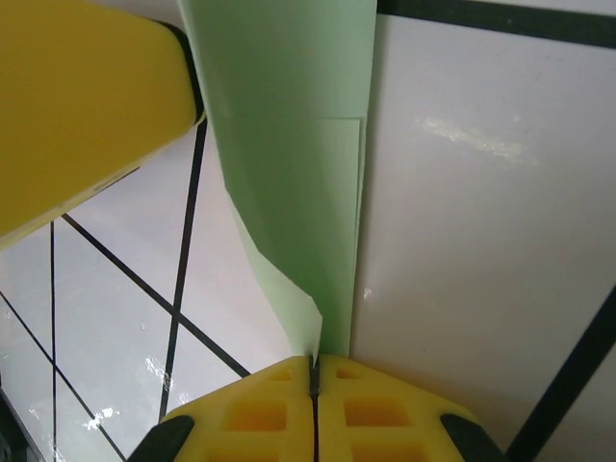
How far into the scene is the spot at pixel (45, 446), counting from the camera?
25.8 centimeters.
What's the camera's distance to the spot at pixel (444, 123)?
6.8 centimeters.
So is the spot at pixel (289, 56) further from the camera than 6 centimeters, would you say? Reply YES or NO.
YES.
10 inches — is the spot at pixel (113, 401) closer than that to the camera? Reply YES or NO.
YES.
